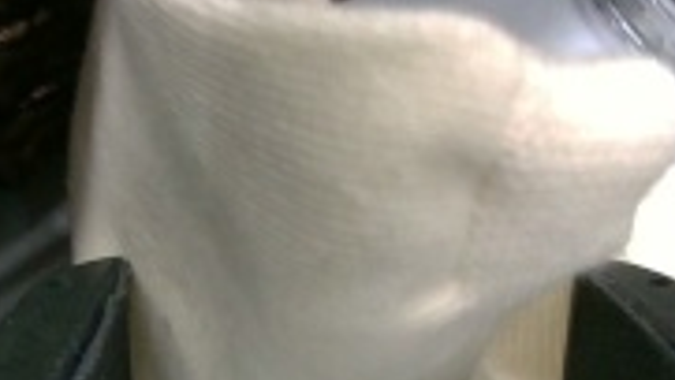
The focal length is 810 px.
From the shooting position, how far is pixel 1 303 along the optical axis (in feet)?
0.396

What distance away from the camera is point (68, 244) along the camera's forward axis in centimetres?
12.7

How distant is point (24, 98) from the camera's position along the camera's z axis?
0.369ft

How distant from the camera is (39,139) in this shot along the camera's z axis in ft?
0.389

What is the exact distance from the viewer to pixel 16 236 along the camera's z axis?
0.125 meters

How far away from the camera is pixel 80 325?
2.96 inches

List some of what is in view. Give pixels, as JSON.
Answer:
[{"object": "sock", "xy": [322, 247]}]
